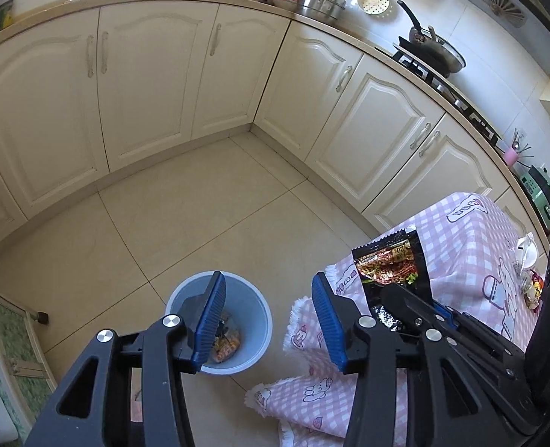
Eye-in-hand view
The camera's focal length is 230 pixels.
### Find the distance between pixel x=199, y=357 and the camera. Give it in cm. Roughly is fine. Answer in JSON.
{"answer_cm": 7}

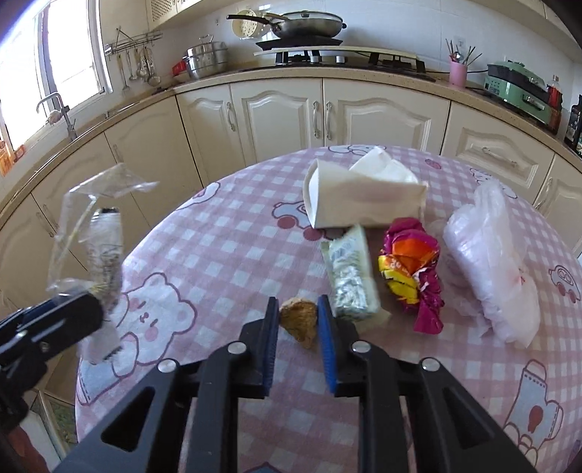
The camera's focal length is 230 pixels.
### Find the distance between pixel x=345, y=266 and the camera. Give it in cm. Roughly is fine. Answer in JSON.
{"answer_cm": 14}

